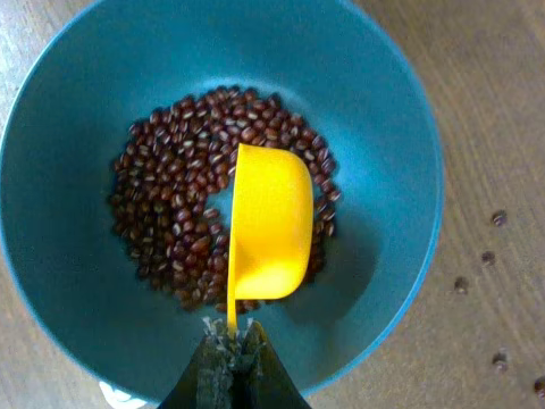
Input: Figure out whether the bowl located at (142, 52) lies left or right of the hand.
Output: left
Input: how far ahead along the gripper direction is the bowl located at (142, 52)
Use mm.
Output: 117
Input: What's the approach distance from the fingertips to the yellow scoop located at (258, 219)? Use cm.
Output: 4.3
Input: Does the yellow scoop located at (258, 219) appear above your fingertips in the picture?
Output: yes
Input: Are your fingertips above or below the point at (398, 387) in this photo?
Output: above
